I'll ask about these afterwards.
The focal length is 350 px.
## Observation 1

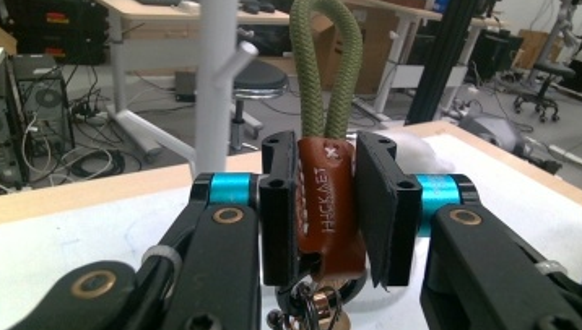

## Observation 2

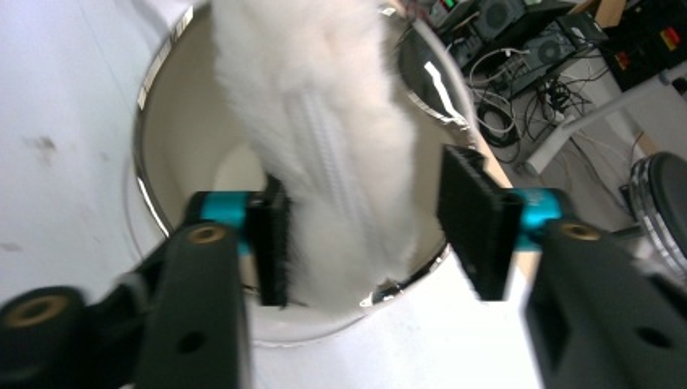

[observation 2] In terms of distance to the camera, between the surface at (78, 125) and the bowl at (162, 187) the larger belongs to the surface at (78, 125).
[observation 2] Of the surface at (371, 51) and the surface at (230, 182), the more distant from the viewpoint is the surface at (230, 182).
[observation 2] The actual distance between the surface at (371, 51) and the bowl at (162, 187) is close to 0.09 m.
